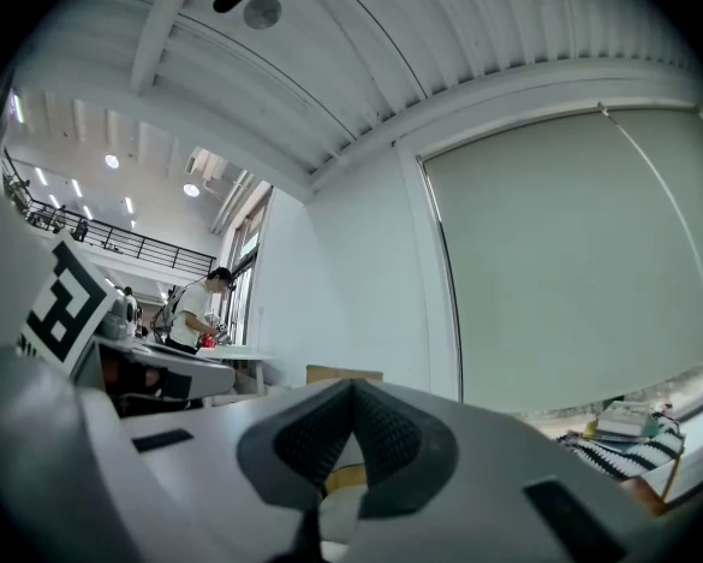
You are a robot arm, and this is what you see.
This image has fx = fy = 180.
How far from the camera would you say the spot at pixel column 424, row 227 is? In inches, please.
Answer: 39 in.
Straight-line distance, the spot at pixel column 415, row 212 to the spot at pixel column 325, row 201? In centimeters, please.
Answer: 101 cm.
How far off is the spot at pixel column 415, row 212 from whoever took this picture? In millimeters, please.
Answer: 1045 mm.
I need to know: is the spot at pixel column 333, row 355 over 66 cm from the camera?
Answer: Yep.
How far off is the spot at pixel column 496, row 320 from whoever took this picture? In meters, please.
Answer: 0.78 m.
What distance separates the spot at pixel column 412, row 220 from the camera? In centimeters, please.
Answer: 105 cm.
